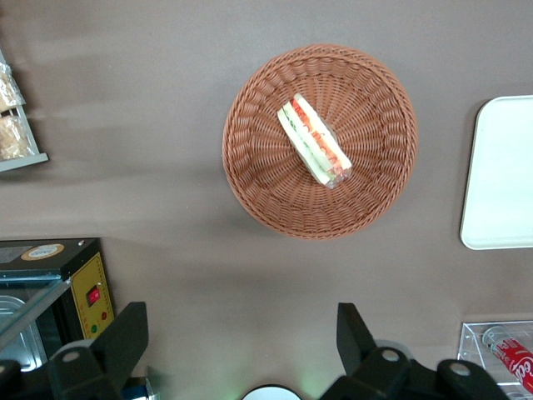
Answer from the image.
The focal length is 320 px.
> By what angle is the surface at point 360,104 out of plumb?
approx. 80 degrees
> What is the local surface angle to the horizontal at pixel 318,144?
approx. 44 degrees
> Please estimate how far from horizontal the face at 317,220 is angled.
approx. 53 degrees
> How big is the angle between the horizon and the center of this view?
approx. 73 degrees
